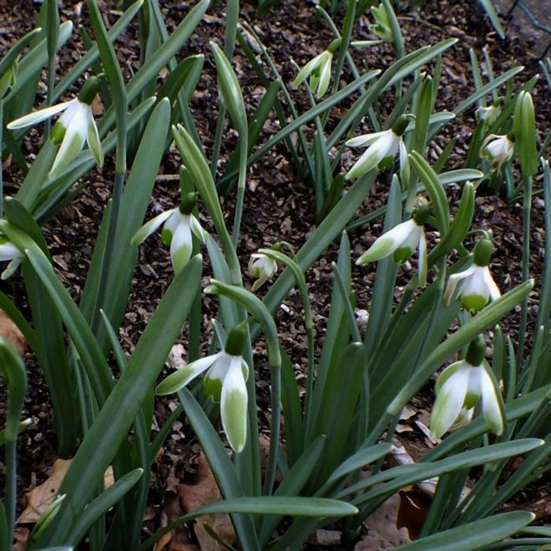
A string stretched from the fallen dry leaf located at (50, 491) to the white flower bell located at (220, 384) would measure 11.1 centimetres.
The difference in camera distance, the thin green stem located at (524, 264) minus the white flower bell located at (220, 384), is 13.5 centimetres.
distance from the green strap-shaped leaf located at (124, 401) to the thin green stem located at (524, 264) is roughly 18.2 centimetres
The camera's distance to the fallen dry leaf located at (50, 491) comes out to 36.6 centimetres.
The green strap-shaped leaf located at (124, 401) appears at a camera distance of 29.3 centimetres.
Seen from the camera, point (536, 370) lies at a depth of 39.9 centimetres.
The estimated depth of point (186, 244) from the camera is 32.4 centimetres.
